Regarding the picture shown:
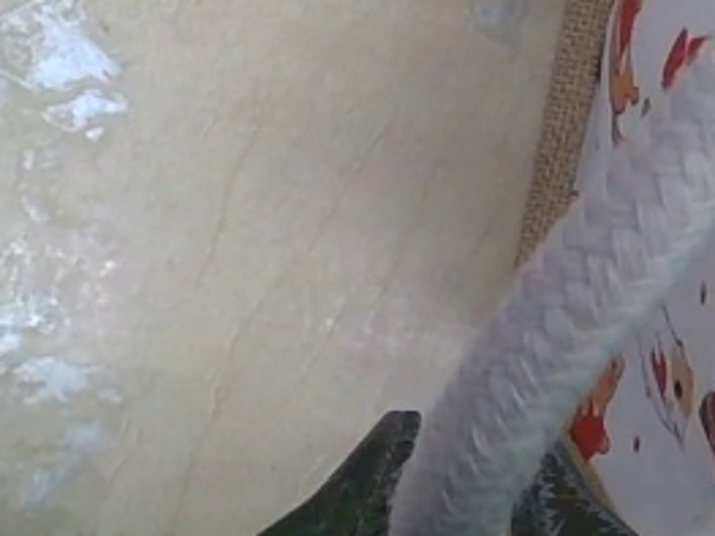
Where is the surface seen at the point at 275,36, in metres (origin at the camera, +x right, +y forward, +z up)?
(-0.020, 0.278, 0.060)

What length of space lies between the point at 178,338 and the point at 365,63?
0.302 ft

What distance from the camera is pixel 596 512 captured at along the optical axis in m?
0.101

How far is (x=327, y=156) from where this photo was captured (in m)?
0.290

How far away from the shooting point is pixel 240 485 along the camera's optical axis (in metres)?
0.321

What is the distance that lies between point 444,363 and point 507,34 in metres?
0.097

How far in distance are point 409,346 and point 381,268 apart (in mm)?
26

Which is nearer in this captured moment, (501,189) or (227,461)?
(501,189)

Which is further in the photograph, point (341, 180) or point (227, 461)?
point (227, 461)

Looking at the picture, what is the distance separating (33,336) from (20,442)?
32 millimetres

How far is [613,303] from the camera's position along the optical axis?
0.268 feet

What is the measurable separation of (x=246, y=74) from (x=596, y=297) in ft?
0.693

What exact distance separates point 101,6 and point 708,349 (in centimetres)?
18.2

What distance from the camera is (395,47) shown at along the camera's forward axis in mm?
281

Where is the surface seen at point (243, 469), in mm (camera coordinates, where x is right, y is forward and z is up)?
(-32, 319, -59)

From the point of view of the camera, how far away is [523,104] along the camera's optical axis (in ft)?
0.945

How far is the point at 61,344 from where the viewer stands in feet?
0.991

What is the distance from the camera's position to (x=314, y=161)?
29.0 centimetres

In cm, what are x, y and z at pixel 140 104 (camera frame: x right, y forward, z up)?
(-5.5, 28.2, 4.2)

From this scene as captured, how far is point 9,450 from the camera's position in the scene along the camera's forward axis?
1.021ft
